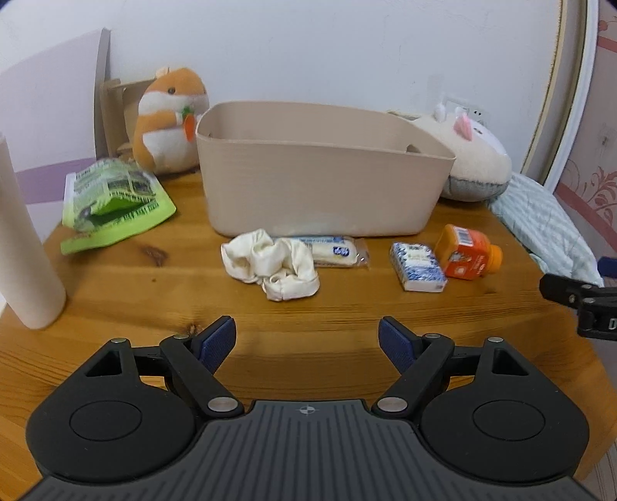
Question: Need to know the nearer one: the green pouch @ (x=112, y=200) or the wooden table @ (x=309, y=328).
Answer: the wooden table

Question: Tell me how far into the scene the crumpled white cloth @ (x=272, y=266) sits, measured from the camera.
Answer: about 234 millimeters

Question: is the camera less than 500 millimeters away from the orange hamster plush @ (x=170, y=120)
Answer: yep

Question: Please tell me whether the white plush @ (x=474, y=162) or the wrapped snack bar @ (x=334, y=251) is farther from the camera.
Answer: the white plush

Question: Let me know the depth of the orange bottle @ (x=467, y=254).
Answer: about 277 millimeters

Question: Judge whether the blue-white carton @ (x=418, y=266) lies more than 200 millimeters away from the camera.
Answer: yep

